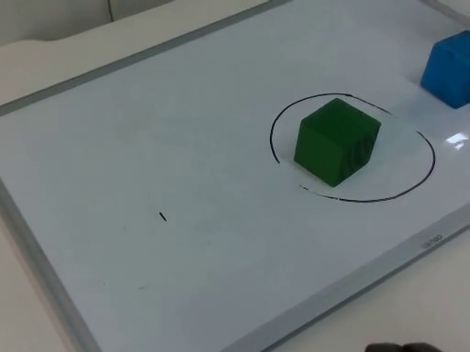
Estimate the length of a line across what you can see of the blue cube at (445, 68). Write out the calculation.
Real size ≈ 6.1 cm
Edges: (445, 39), (445, 102)
Apparent size = 102 - 39 = 63 px
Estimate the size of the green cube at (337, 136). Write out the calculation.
Real size ≈ 6.9 cm
Edges: (315, 175), (354, 107)
Apparent size = √((354 - 315)² + (175 - 107)²) = 78 px
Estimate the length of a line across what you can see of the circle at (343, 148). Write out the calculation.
Real size ≈ 15.6 cm
Edges: (277, 116), (419, 186)
Apparent size = √((419 - 277)² + (186 - 116)²) = 158 px
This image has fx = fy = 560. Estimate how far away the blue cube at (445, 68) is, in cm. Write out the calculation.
Distance from the camera = focal length × real size / apparent size = 560 × 6.1 / 63 = 54.2 cm
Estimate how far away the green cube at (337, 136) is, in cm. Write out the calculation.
Distance from the camera = focal length × real size / apparent size = 560 × 6.9 / 78 = 49.5 cm
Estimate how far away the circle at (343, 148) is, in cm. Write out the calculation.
Distance from the camera = focal length × real size / apparent size = 560 × 15.6 / 158 = 55.3 cm
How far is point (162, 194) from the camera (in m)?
0.522
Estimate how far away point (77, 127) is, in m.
0.591
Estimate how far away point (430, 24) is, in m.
0.680
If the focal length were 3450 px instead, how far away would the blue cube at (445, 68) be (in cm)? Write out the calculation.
Distance from the camera = focal length × real size / apparent size = 3450 × 6.1 / 63 = 334.0 cm
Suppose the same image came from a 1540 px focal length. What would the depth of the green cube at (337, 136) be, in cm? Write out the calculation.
Distance from the camera = focal length × real size / apparent size = 1540 × 6.9 / 78 = 136.2 cm
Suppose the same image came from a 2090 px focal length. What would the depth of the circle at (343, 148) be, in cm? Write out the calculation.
Distance from the camera = focal length × real size / apparent size = 2090 × 15.6 / 158 = 206.4 cm
